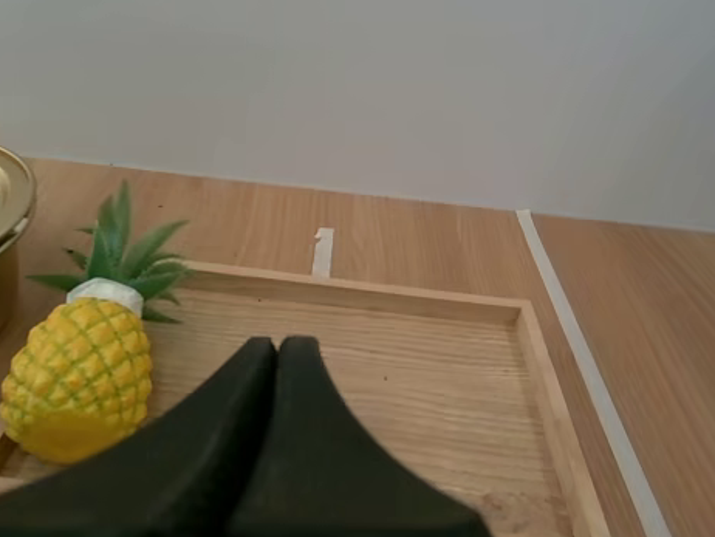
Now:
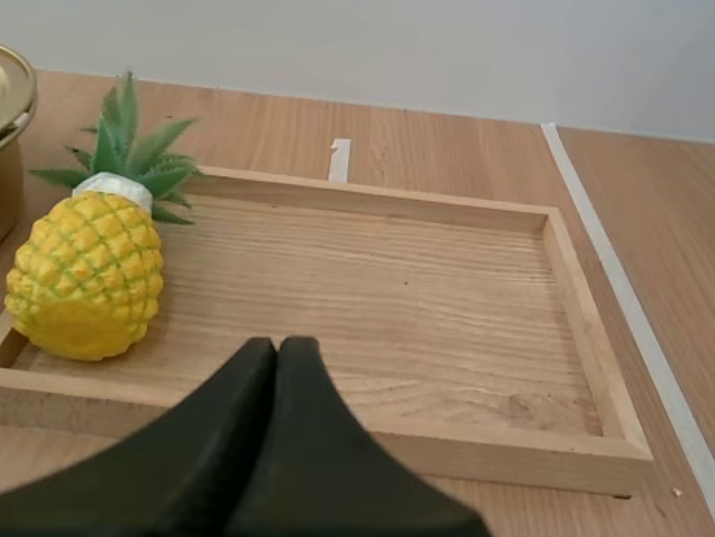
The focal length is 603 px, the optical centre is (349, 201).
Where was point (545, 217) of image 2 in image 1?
[518, 310]
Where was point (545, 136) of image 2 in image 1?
[520, 224]
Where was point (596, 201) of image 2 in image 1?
[568, 290]
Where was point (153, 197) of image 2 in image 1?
[144, 299]
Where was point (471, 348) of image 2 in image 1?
[447, 446]
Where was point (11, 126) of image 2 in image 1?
[11, 232]
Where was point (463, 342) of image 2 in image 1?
[439, 440]
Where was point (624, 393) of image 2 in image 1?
[592, 493]
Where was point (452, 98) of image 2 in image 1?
[431, 187]
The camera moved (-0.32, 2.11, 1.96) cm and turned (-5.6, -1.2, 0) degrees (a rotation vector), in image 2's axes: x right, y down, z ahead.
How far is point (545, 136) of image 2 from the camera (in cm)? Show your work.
In image 1: (520, 224)
Lens distortion: small
With the camera's turn undone = (520, 224) rotated by (5.6, 1.2, 0) degrees = (534, 165)
Disparity in y = 165 − 136 = 29 px
Pixels from centre = 165 − 201 = -36 px
Depth = (focal length × move down − pixels from centre × move ahead) / disparity = (603 × 2.11 − (-36) × 1.96) / 29 = (1272.33 − (-70.56)) / 29 = 1342.89 / 29 = 46.3 cm
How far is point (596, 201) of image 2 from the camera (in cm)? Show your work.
In image 1: (568, 290)
Lens distortion: small
With the camera's turn undone = (568, 290) rotated by (5.6, 1.2, 0) degrees = (580, 231)
Disparity in y = 231 − 201 = 30 px
Pixels from centre = 231 − 201 = 30 px
Depth = (focal length × move down − pixels from centre × move ahead) / disparity = (603 × 2.11 − 30 × 1.96) / 30 = (1272.33 − 58.8) / 30 = 1213.53 / 30 = 40.5 cm
